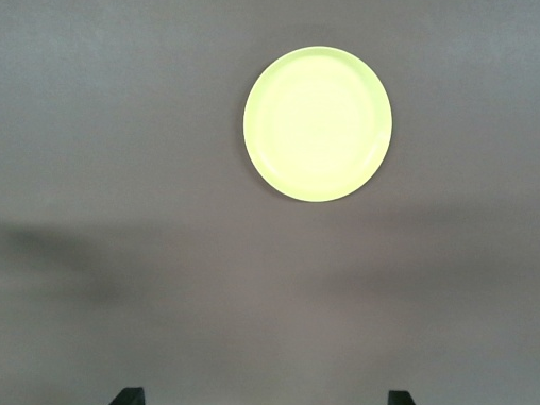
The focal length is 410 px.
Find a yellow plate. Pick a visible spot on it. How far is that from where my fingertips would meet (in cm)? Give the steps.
Where the fingertips would meet: at (271, 401), depth ≈ 16.4 cm
Yellow plate: at (318, 116), depth ≈ 51.6 cm
Ahead = object depth - fingertip depth = 51.6 - 16.4 = 35.2 cm
Right of the fingertips ≈ 3.6 cm
Down from the fingertips ≈ -22.9 cm
Straight-line distance = √(ahead² + right² + down²) = √(35.2² + 3.6² + (-22.9)²) = 42.1 cm
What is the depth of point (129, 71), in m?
0.49
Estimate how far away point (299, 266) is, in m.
0.57
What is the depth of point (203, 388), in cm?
62.2
